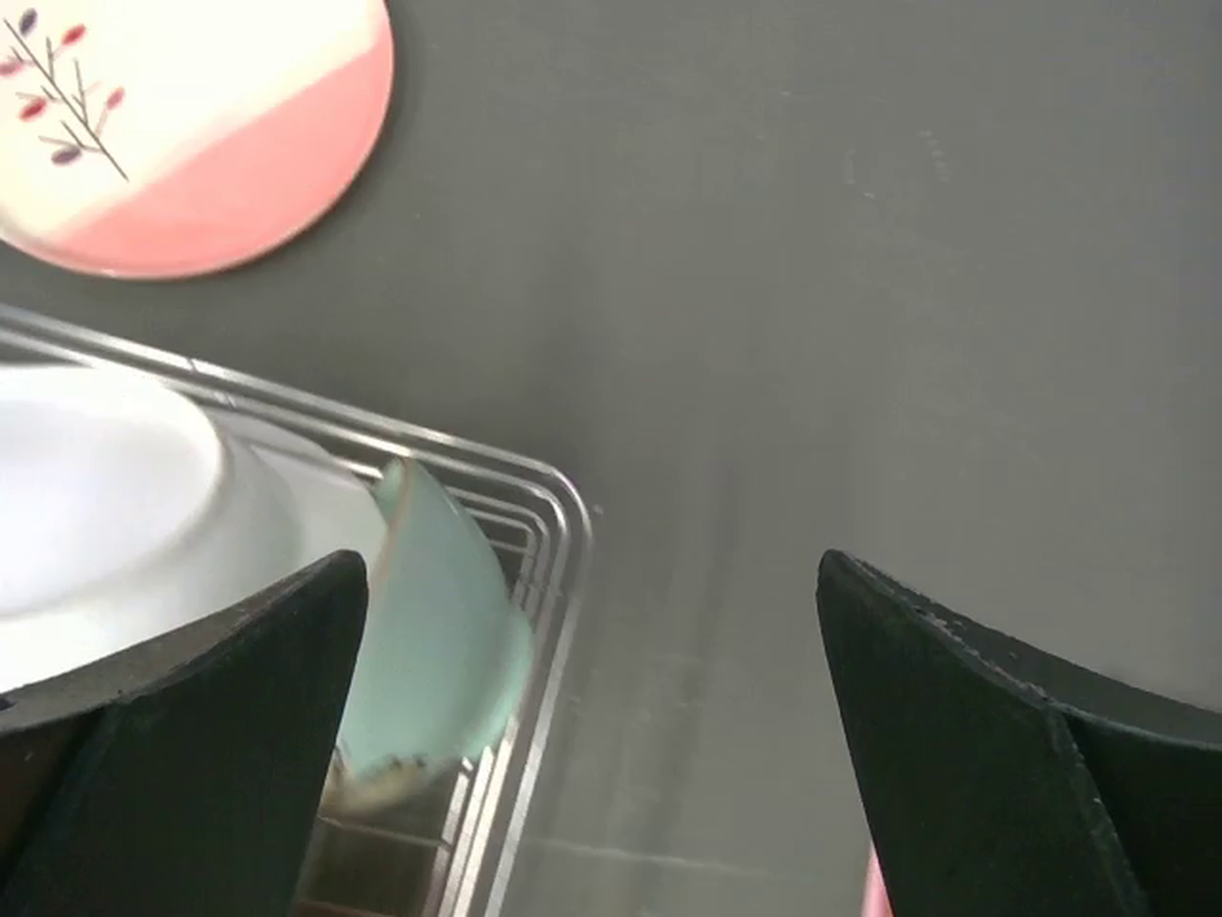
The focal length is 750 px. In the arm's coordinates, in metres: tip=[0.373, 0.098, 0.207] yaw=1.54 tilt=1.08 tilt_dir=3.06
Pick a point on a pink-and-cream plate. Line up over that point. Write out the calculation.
Pink-and-cream plate: pixel (180, 134)
Spot straight below the gripper: (551, 595)
Gap right in the picture ≈ -0.174 m
Gap up in the picture ≈ 0.203 m
Picture right, in the arm's axes = (cos(yaw), sin(yaw)) = (cos(1.54), sin(1.54)) = (0.031, 1.000)
Picture up, in the arm's axes = (-sin(yaw), cos(yaw)) = (-1.000, 0.031)
Move = gap right × picture right + gap up × picture up = -0.174 × (0.031, 1.000) + 0.203 × (-1.000, 0.031) = (-0.208, -0.168) m
Goal = tip + move = (0.373, 0.098) + (-0.208, -0.168) = (0.165, -0.070) m
Distance to move = √((-0.208)² + (-0.168)²) = 0.267 m
Lined up before moving (within 0.02 m)? 0.267 ≥ 0.02, so no
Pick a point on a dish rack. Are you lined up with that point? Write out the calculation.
Dish rack: pixel (430, 858)
Spot straight below the gripper: (551, 595)
Gap right in the picture ≈ -0.048 m
Gap up in the picture ≈ -0.110 m
Picture right, in the arm's axes = (cos(yaw), sin(yaw)) = (cos(1.54), sin(1.54)) = (0.031, 1.000)
Picture up, in the arm's axes = (-sin(yaw), cos(yaw)) = (-1.000, 0.031)
Move = gap right × picture right + gap up × picture up = -0.048 × (0.031, 1.000) + (-0.110) × (-1.000, 0.031) = (0.109, -0.051) m
Goal = tip + move = (0.373, 0.098) + (0.109, -0.051) = (0.482, 0.047) m
Distance to move = √(0.109² + (-0.051)²) = 0.120 m
Lined up (within 0.02 m)? 0.120 ≥ 0.02, so no
